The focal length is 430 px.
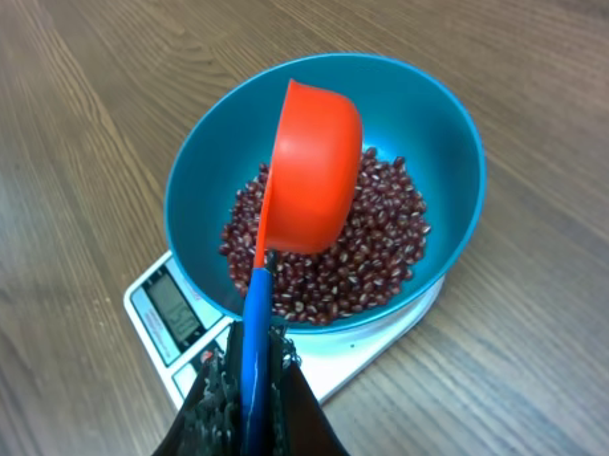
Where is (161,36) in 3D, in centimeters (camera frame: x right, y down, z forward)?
(-16.5, -22.1, 47.9)

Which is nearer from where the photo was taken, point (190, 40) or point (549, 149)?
point (549, 149)

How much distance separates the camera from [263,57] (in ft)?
1.392

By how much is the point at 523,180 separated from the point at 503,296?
0.282 ft

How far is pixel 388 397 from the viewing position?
0.266m

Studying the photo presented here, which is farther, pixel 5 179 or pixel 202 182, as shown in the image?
pixel 5 179

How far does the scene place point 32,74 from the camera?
1.661ft

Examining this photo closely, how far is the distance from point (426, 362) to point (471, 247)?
0.083m

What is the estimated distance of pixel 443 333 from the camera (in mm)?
276

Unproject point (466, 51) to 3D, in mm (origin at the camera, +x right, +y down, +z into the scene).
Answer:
(135, -149, 373)

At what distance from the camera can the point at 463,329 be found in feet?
0.903

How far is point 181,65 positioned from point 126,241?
206 millimetres

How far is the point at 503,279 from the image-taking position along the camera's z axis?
11.17 inches

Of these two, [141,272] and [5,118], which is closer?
[141,272]

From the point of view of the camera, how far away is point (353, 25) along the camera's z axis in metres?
0.417

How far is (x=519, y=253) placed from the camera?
28.9cm

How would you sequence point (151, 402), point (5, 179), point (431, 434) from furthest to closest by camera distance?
point (5, 179) → point (151, 402) → point (431, 434)

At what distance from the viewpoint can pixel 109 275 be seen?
1.141 feet

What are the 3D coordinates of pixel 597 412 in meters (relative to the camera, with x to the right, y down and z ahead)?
(0.155, 0.098, 0.243)

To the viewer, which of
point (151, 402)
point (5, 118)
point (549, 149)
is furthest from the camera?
point (5, 118)

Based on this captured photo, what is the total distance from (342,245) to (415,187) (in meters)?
0.060

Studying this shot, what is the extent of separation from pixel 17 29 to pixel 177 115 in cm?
35.8

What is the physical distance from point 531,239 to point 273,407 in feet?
0.870
